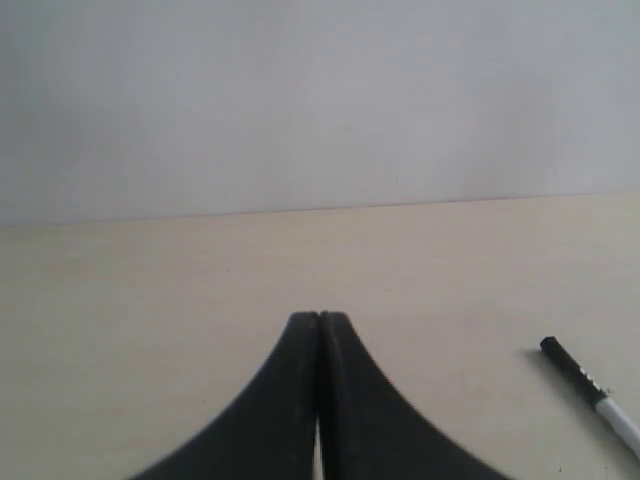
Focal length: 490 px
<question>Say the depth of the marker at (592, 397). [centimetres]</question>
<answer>40.5 cm</answer>
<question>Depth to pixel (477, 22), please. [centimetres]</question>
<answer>63.7 cm</answer>
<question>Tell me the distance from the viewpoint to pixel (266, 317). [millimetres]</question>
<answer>508 mm</answer>
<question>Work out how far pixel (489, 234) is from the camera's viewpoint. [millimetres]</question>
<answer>667 mm</answer>
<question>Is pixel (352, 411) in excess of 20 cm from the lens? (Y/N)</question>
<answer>N</answer>
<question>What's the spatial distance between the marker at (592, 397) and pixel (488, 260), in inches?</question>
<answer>8.8 in</answer>
